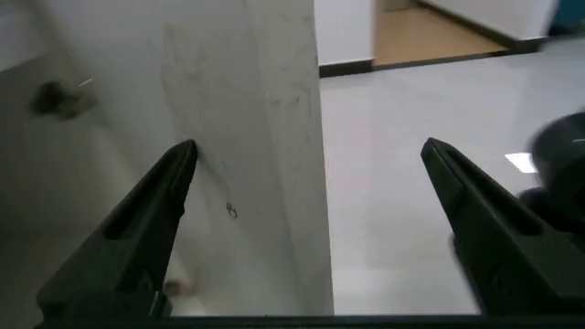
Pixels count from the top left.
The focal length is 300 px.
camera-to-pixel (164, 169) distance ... 10 centimeters
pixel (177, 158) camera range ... 10 centimeters
